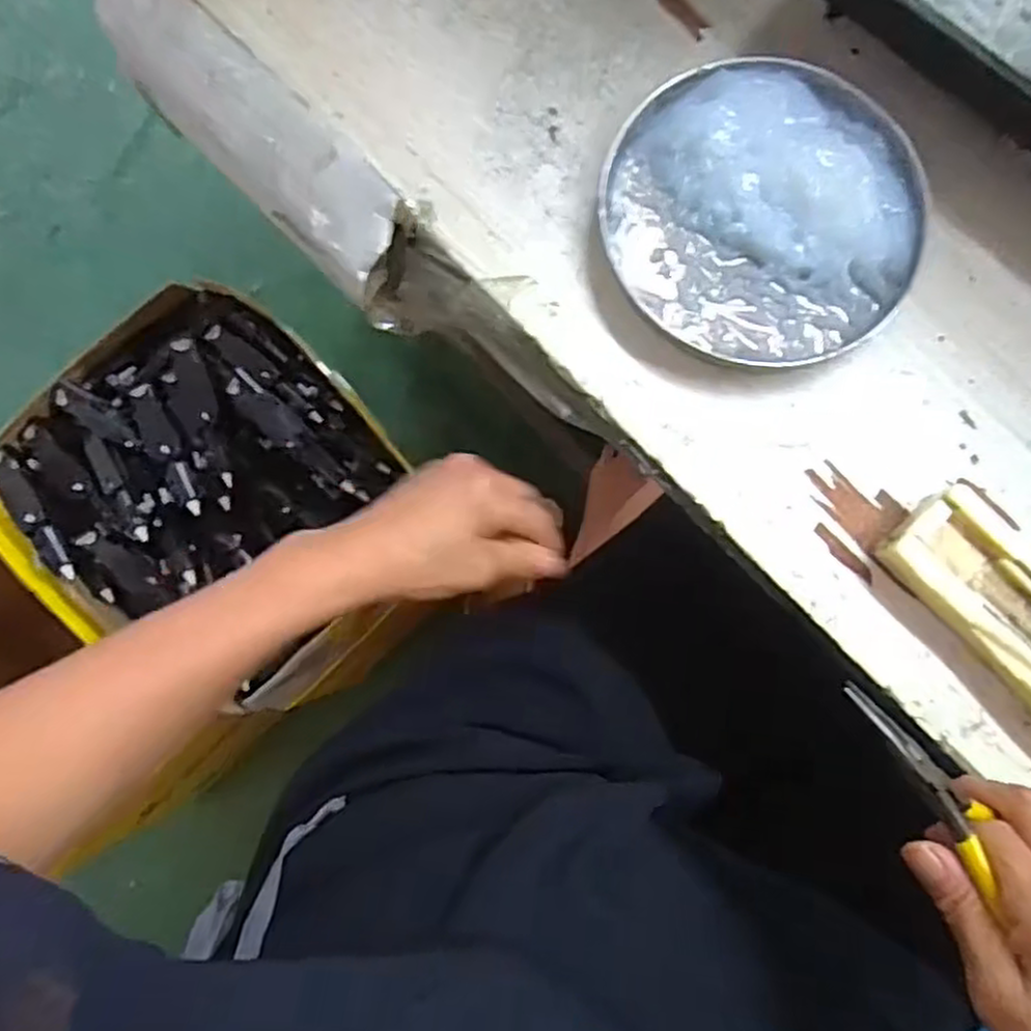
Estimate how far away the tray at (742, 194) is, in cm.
34.4
